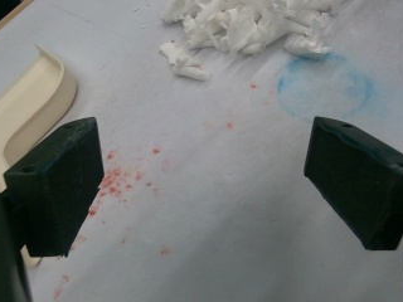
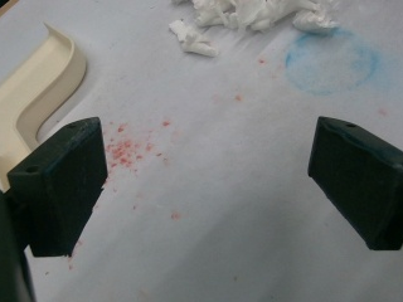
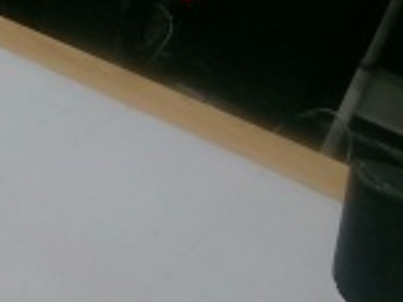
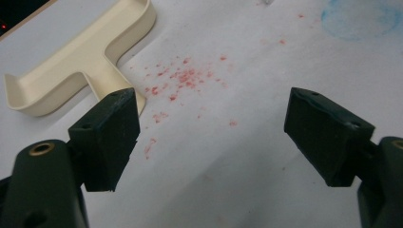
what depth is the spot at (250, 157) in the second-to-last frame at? 476 millimetres
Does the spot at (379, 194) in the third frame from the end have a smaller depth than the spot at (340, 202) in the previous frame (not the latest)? yes
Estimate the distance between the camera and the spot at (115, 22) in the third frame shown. 1807 millimetres
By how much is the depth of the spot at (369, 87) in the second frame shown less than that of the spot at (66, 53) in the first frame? 116 millimetres
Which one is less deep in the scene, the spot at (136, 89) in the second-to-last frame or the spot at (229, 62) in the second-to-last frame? the spot at (136, 89) in the second-to-last frame
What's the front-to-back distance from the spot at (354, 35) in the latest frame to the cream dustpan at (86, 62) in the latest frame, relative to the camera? 81 millimetres
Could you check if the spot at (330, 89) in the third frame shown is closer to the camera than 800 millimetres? no
